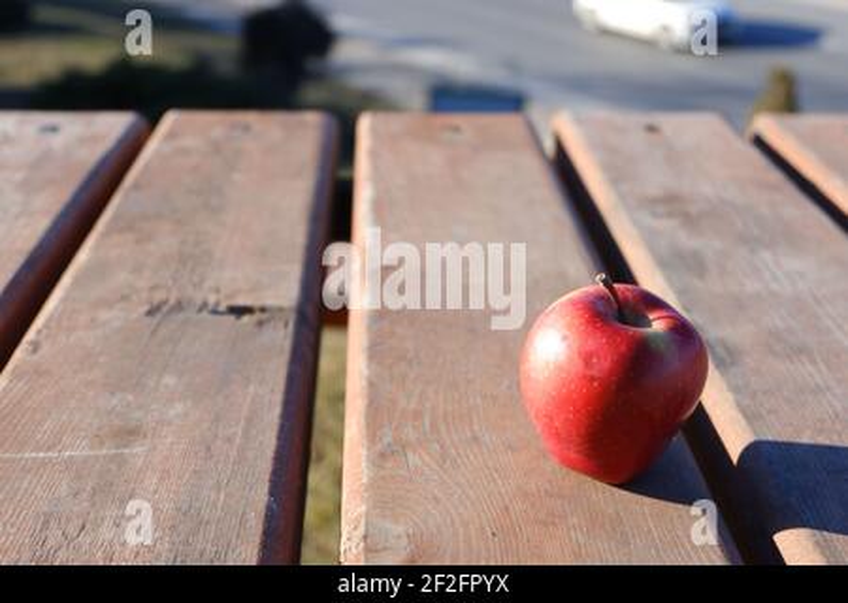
Input: Give the depth of the red apple located at (611,377) relative to the camera. Use centimeters. Format: JSON
Output: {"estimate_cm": 67.5}
Input: Compared with pixel (2,328), is pixel (2,472) farther from the camera? Format: JSON
Output: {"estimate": false}
Input: What is the distance between the camera and pixel (496,260) (centimeters)? Format: JSON
Output: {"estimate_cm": 86.8}
Input: Guess how far pixel (238,375) is from the lens. Use centimeters. Format: JSON
Output: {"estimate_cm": 74.6}
Input: How far is it from the red apple located at (611,377) over to pixel (238,375) (centimeters)? Format: JSON
Output: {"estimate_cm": 16.6}
Input: Pixel (2,328) to pixel (2,472), how far (centimeters)? Format: JSON
Output: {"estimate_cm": 12.6}
